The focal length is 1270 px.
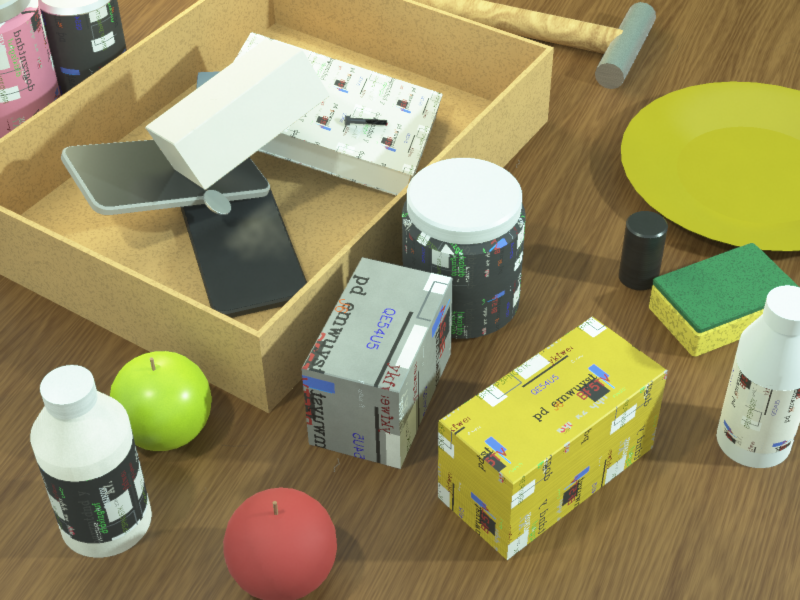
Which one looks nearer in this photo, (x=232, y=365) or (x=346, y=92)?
(x=232, y=365)

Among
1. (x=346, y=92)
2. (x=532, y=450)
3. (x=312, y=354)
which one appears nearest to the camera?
(x=532, y=450)

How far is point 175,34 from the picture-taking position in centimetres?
110.8

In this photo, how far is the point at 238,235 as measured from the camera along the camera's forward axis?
99.5 cm

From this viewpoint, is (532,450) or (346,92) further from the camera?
(346,92)

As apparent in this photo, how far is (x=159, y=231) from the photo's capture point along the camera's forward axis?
3.321ft

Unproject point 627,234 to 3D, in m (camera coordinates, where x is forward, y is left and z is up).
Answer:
(0.934, -0.167, 0.048)

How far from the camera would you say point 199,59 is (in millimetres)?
1151

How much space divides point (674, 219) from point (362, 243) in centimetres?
25.8

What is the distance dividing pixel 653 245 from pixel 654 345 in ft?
0.240

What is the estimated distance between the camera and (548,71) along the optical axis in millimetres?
1074

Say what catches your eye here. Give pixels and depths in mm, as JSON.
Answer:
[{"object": "bolt", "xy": [363, 121], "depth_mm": 1040}, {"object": "box", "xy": [378, 362], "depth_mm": 806}]

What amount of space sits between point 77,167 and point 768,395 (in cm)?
52.4

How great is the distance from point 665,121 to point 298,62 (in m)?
0.339

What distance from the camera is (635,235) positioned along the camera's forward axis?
92.6 cm

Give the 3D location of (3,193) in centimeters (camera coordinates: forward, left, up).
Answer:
(100.3, 31.2, 8.4)

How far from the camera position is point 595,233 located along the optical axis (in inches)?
39.70

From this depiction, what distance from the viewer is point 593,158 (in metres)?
1.077
